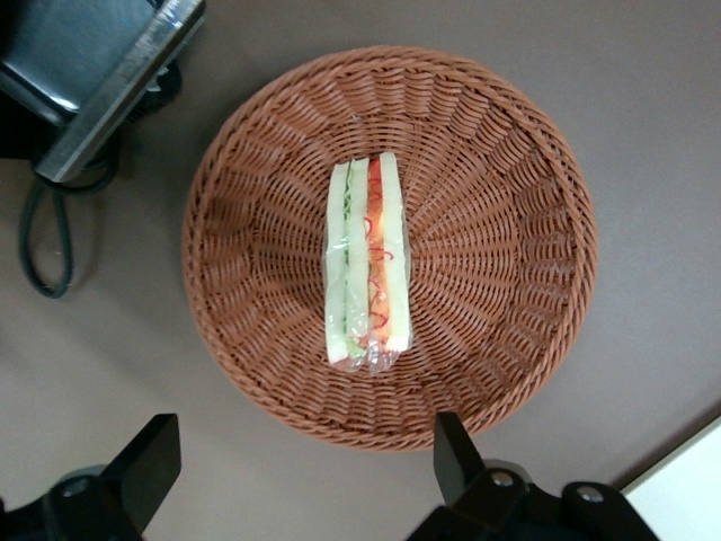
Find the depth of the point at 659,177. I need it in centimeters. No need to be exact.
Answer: The depth is 34 centimeters.
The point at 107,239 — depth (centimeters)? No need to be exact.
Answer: It's 38 centimeters away.
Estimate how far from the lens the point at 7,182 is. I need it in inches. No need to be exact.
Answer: The camera is 15 inches from the point at 7,182.
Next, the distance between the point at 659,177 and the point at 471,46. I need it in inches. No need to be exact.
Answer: They're about 7 inches apart.
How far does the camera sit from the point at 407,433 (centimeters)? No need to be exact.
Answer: Estimated at 34 centimeters.
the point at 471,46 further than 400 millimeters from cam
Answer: No.
